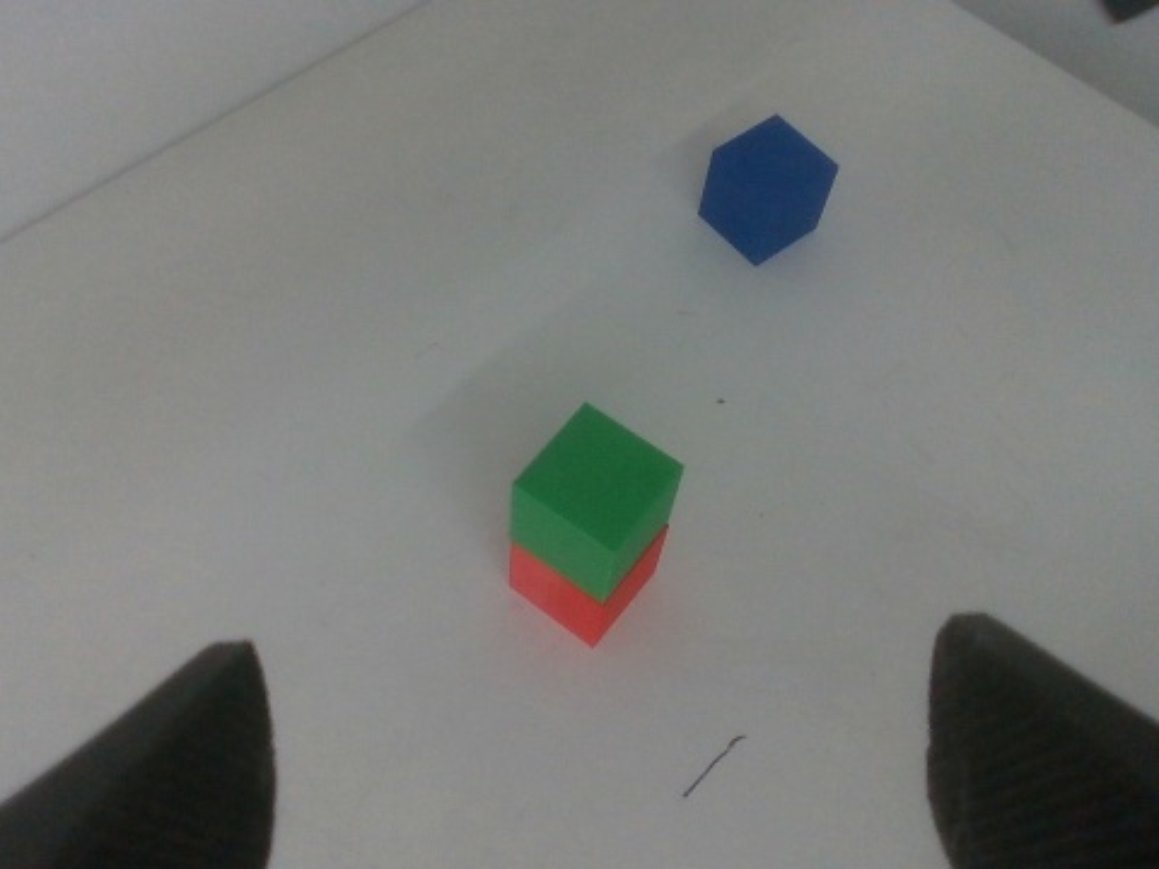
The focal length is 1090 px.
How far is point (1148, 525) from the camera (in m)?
0.55
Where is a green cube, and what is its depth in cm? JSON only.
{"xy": [597, 486], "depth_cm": 42.8}
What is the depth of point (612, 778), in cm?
47.9
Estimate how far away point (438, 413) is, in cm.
57.9
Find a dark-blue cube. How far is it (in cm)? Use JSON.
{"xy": [769, 172], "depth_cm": 60.8}
